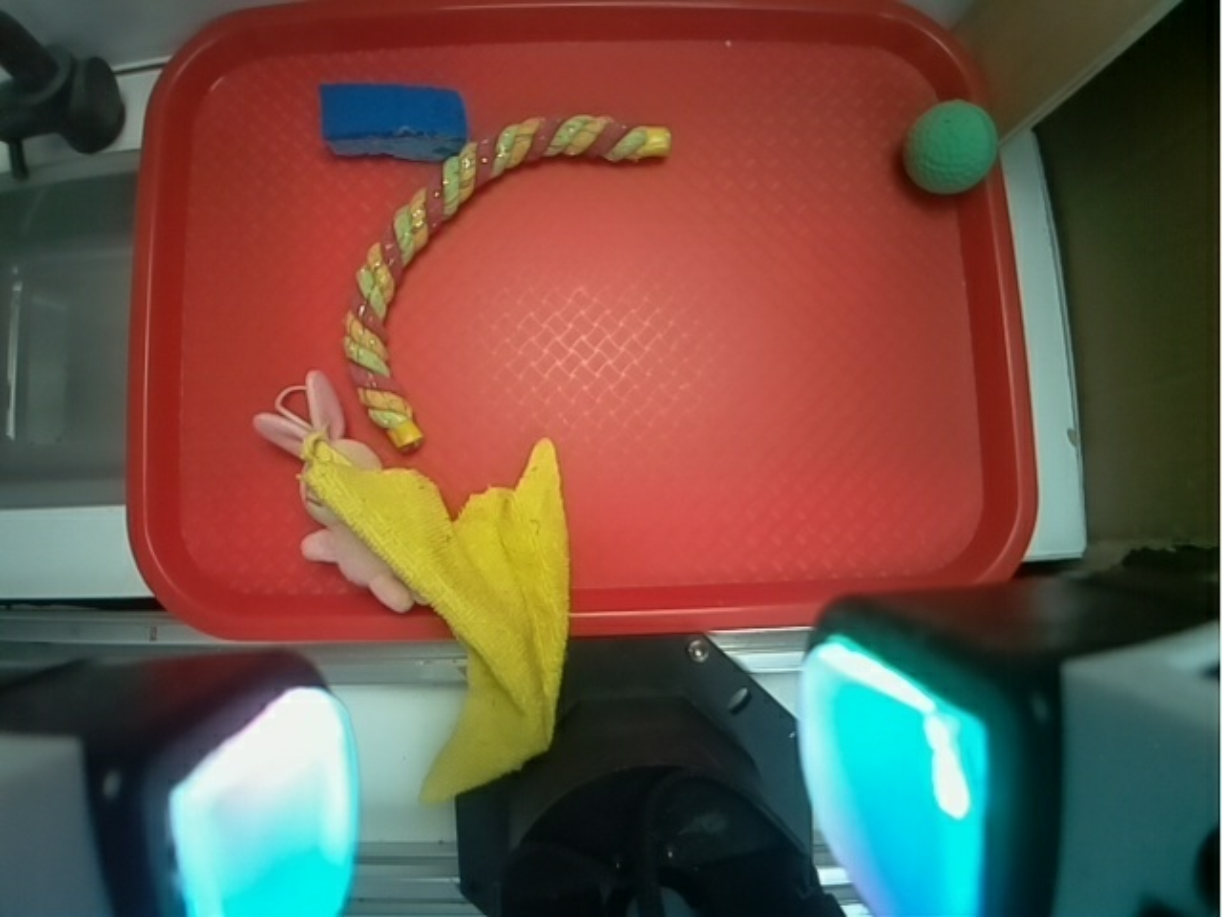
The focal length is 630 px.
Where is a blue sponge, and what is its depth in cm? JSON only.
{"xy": [392, 121], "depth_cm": 28.1}
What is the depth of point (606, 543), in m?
0.28
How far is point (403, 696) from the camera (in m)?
0.29
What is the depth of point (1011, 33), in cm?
25.6
